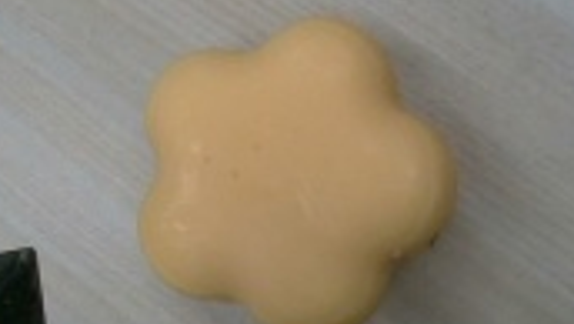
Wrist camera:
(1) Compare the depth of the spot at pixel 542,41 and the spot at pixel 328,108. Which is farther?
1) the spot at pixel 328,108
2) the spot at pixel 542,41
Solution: 2
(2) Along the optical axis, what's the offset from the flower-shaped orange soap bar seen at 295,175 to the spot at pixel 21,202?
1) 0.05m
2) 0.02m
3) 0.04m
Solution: 1
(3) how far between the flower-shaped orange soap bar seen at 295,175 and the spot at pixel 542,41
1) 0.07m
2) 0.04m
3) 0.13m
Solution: 1
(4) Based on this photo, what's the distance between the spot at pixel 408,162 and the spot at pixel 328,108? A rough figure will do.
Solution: 0.02m.
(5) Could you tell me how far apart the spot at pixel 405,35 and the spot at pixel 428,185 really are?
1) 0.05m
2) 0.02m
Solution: 1
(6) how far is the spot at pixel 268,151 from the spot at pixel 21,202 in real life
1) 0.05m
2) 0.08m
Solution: 2
